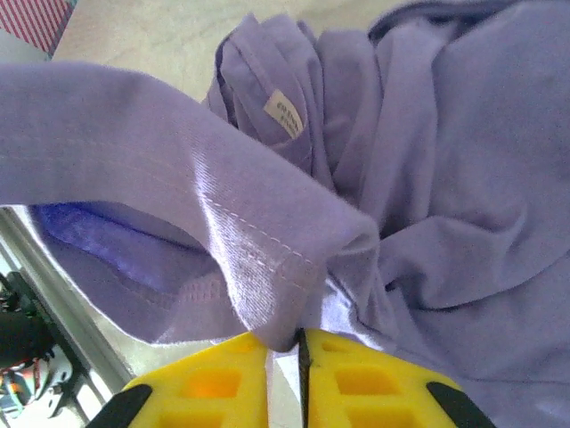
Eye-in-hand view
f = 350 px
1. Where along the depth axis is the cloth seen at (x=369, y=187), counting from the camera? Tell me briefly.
The distance from the camera to the cloth seen at (x=369, y=187) is 184 mm.
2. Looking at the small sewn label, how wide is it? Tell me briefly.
The real-world width of the small sewn label is close to 15 mm.
